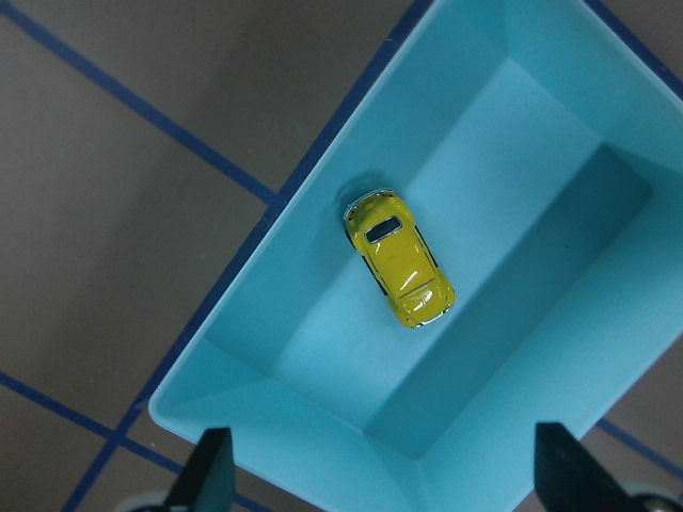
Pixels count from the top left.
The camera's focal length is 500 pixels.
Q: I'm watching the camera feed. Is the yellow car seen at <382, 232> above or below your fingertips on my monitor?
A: In the picture, the yellow car seen at <382, 232> is above the fingertips.
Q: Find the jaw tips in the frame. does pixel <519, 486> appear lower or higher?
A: Pixel <519, 486> is lower in the frame.
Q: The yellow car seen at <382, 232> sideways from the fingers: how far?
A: Maybe 0.015 metres to the right.
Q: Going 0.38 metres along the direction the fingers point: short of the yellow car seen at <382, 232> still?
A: No.
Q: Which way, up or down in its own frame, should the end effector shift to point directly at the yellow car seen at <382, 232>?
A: You'd move up.
